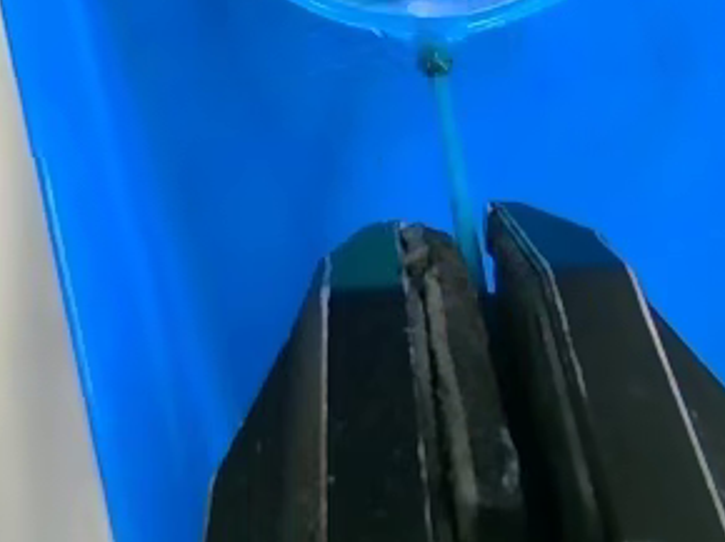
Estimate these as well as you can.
closer one (pixel (561, 280), pixel (621, 86)):
Pixel (561, 280).
front-most of pixel (13, 478), pixel (108, 288):
Pixel (108, 288).
pixel (461, 473)-pixel (126, 520) closer to camera:
Pixel (461, 473).
pixel (648, 315) depth from viewpoint:
71 millimetres.
3D distance between pixel (648, 315) and pixel (561, 280):
7 millimetres.
